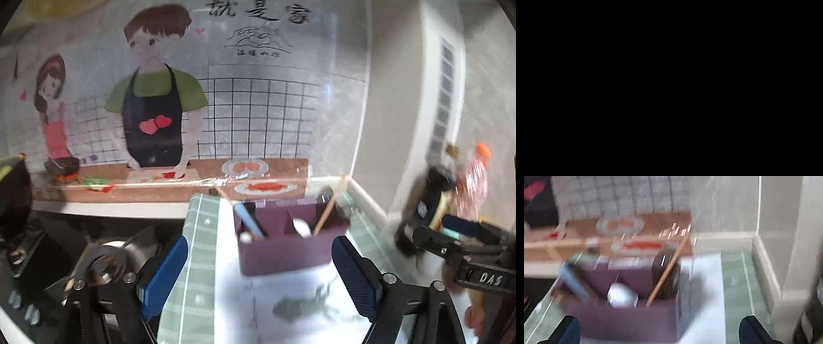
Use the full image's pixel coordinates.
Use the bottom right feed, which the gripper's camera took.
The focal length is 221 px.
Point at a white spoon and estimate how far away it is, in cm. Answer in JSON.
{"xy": [621, 295], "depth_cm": 30.4}
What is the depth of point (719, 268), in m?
0.452
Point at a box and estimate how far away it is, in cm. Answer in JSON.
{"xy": [625, 318], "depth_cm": 29.9}
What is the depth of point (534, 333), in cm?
35.8
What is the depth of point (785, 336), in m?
0.302
